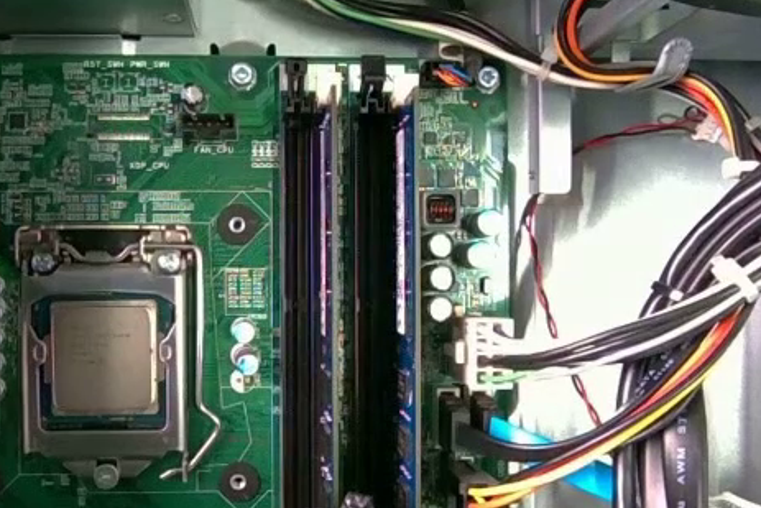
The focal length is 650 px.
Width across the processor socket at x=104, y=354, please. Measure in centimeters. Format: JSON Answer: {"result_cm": 2.9}
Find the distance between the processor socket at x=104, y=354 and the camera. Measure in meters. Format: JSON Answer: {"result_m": 0.184}
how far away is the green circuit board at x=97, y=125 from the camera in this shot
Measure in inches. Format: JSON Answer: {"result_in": 7.5}
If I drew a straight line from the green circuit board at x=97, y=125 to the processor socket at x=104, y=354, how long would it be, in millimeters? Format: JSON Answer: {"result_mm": 66}
